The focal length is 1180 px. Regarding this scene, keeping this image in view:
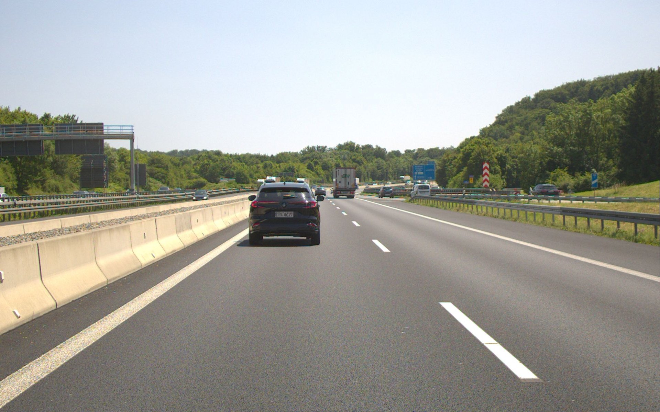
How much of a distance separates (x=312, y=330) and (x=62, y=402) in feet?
14.7

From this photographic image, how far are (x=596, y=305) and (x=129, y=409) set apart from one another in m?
8.45

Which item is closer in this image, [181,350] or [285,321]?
[181,350]

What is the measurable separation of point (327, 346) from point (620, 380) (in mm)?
3068

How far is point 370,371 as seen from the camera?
31.3ft

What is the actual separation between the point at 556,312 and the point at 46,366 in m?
6.54

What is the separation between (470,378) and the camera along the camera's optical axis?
9342mm

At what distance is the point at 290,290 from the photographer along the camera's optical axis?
16.7m

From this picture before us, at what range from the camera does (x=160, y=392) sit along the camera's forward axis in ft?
27.9

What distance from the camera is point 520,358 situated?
33.7 feet

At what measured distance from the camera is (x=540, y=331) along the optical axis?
479 inches

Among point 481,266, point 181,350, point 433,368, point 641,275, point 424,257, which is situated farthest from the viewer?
point 424,257

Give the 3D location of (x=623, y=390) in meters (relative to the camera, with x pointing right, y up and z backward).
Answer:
(2.21, -1.40, -8.79)

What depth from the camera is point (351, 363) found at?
9.98m

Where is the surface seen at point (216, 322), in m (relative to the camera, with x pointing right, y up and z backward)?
(-1.21, -1.30, -12.82)

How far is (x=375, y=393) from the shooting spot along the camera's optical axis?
8502 mm

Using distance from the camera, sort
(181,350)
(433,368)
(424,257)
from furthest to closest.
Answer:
(424,257) → (181,350) → (433,368)

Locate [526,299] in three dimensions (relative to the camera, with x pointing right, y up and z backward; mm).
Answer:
(2615, -1279, -15528)

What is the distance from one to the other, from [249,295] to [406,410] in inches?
324

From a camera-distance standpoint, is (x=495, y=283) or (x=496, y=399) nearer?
(x=496, y=399)

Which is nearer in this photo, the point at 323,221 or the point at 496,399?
the point at 496,399

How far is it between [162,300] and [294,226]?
502 inches

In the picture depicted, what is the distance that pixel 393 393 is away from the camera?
339 inches
